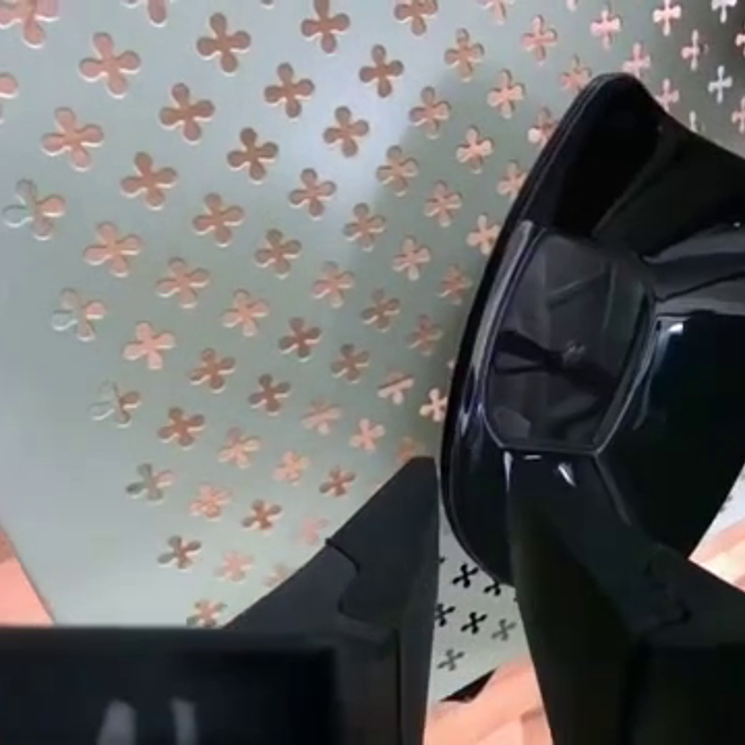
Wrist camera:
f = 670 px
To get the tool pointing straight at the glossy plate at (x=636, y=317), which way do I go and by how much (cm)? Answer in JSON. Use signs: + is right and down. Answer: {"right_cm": 3.4, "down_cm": -1.9}
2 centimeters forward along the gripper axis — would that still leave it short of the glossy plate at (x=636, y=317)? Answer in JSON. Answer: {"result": true}
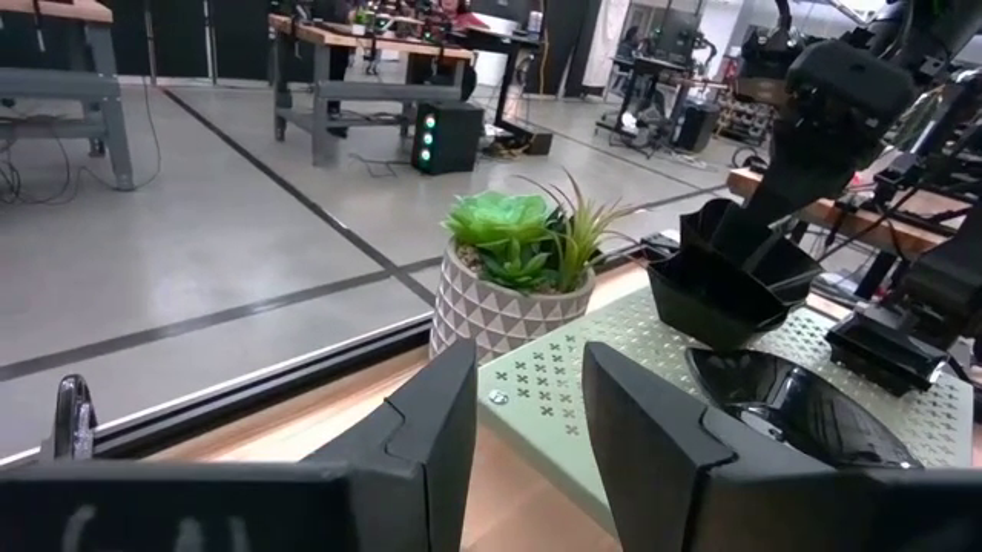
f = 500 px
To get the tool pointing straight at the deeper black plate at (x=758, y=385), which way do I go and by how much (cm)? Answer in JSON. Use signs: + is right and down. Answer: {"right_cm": 13.1, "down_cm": 8.8}
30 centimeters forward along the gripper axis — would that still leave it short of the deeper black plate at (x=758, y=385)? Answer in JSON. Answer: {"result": false}
